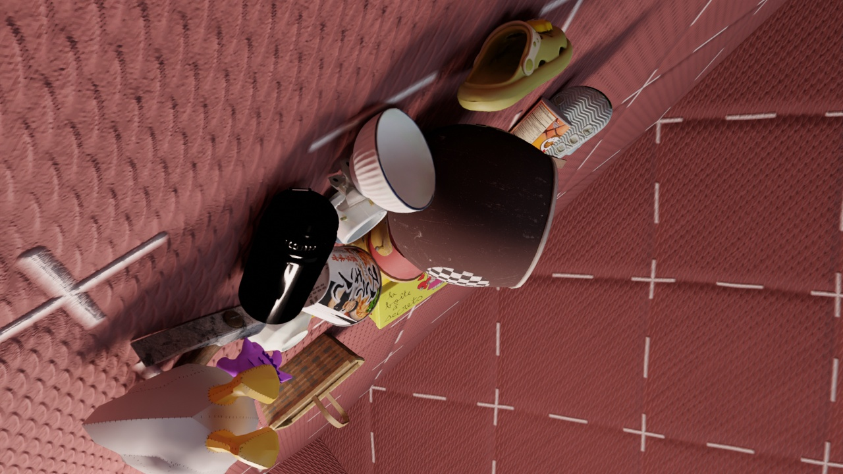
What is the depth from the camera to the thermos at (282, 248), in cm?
70.5
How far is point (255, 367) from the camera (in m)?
0.838
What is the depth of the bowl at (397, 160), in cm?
68.6
